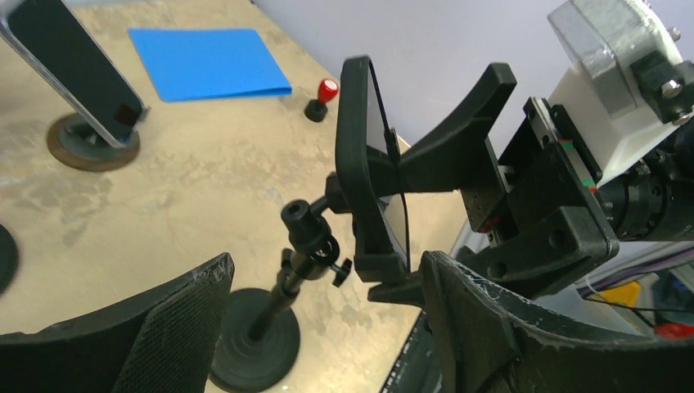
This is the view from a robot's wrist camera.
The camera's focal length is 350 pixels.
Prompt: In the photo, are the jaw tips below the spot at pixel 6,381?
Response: no

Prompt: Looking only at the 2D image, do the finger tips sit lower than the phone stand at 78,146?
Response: yes

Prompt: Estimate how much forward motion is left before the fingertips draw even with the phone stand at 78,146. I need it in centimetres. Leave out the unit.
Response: 24.0

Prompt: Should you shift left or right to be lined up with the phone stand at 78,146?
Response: left

